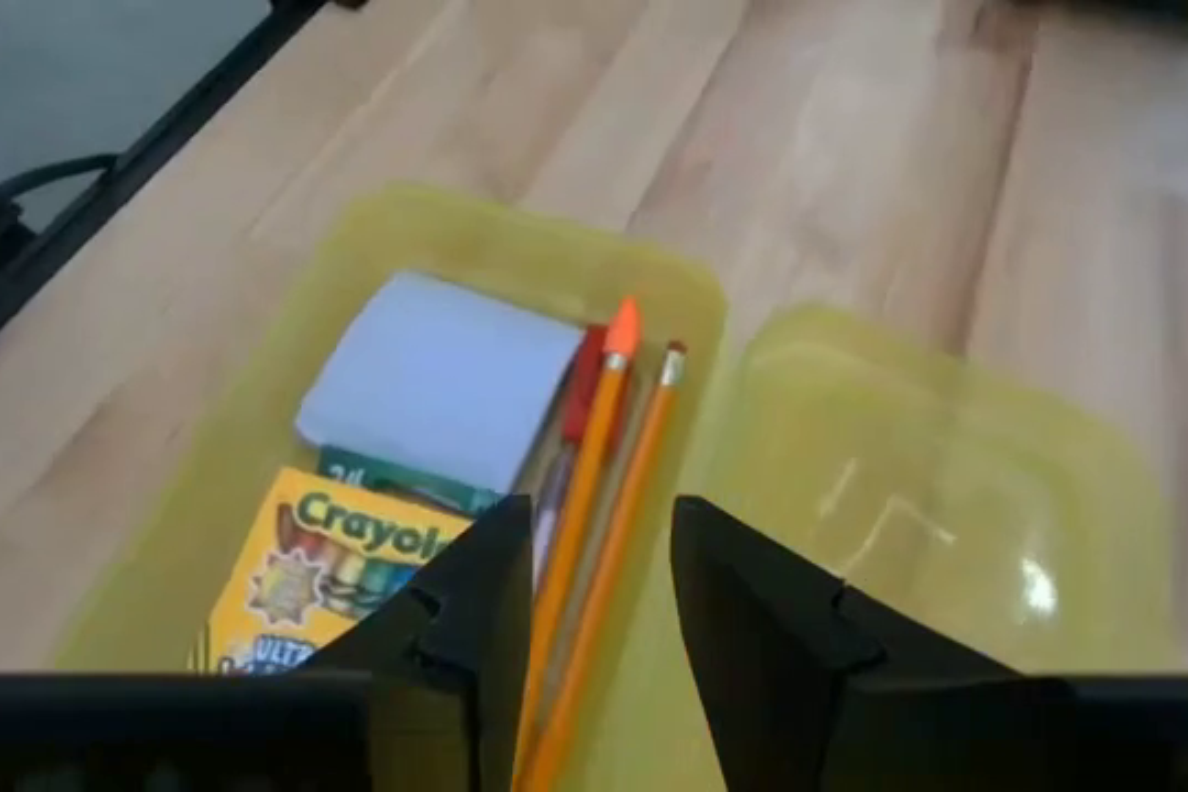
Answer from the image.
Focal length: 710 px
Query: Tell me: right or left, which way does the crayon box at (339, 542) have to move to be centred across the width of the photo?
Result: Right.
Query: Which way, left or right, should the orange pencil at (544, 762) be dragged across the image to reach the crayon box at (339, 542)?
Result: Left.
Query: Is the pale blue notepad at (427, 397) broader than 4.2 cm?
Result: Yes.
Query: Toward the crayon box at (339, 542), does the orange pencil at (544, 762) need to move up or down in the image?
Result: Up.
Query: From the crayon box at (339, 542), in which camera directions and by how much does the pale blue notepad at (427, 397) lie? Left/right, up/down, forward/back please. Measure in centimeters.
Result: Right by 1.8 cm, up by 4.1 cm, forward by 4.1 cm.
